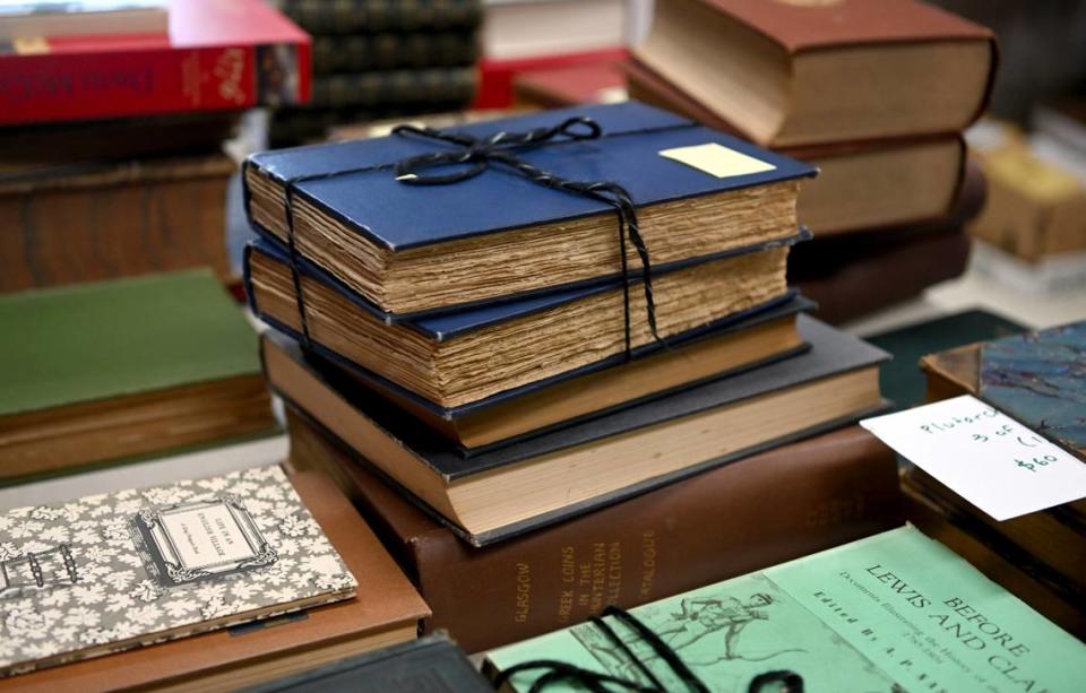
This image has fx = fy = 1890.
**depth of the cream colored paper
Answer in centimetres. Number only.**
82.1

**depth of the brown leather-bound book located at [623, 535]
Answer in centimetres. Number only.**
76.7

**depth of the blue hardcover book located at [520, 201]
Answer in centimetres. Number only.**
75.6

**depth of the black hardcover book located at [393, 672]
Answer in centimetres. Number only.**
66.5

